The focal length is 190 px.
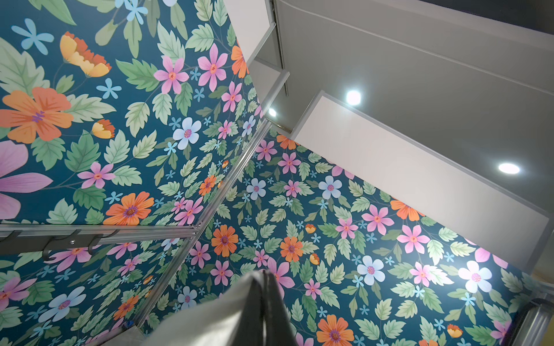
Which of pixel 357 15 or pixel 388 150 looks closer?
pixel 388 150

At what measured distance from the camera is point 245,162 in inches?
33.21

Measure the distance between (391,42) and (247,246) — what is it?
149.4 centimetres

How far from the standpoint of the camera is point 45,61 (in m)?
0.25

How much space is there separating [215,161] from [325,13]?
1.38 m

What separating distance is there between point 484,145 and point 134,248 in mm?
2318

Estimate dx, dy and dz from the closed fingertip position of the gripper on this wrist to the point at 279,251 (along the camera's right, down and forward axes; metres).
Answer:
(0.049, 0.225, 0.652)

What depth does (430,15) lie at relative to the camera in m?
1.04

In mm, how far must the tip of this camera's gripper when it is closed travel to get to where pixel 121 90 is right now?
401

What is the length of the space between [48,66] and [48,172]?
0.16 m

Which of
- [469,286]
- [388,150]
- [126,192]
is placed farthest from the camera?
[388,150]

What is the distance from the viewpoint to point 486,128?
1365 millimetres

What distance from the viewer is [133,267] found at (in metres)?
0.63

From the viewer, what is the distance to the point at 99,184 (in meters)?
0.40

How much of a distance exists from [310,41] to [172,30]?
64.70 inches

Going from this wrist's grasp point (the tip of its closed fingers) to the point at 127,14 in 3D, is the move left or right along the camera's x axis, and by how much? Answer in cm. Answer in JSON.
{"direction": "left", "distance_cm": 21.0}

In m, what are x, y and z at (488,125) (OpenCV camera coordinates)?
(1.546, -0.325, 1.339)

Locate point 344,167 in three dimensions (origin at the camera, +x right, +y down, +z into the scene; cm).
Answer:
(33.2, -2.9, 81.7)

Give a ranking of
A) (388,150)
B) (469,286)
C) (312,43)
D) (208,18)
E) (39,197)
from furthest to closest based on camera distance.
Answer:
(312,43) > (388,150) > (469,286) > (208,18) > (39,197)

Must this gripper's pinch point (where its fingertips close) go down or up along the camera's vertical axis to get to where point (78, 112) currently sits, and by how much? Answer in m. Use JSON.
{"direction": "up", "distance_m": 0.145}

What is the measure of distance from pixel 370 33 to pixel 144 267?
176.0 cm

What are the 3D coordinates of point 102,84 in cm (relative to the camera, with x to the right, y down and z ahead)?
(-26.6, -13.8, 31.3)

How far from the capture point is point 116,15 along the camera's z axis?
284mm

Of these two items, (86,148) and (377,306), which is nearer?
(86,148)

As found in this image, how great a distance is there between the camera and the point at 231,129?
2.206 ft

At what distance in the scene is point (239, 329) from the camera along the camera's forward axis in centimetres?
6.4
